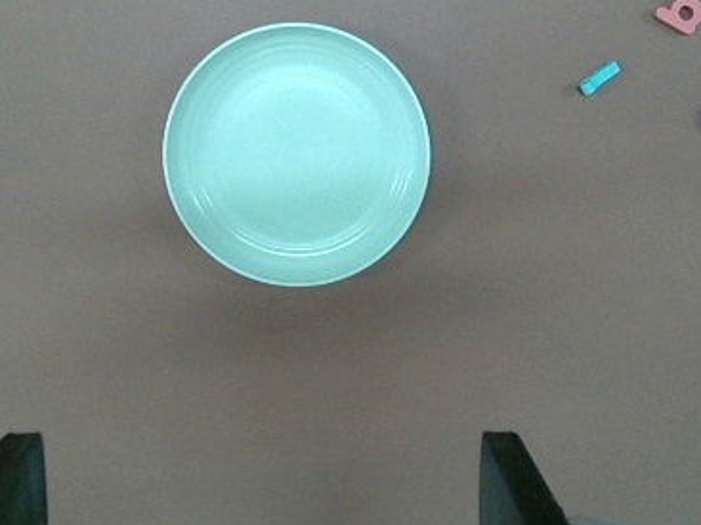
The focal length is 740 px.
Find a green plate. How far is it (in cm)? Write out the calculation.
Position in the image: (295, 151)
Opposite edges: (163, 154), (428, 154)
Size in the image = 428 - 163 = 265 px
Real size ≈ 19.6 cm
Depth = focal length * real size / size in the image = 740 * 19.6 / 265 = 54.7 cm
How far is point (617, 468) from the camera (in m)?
0.612
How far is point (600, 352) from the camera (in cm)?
59.5
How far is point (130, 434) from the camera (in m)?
0.612
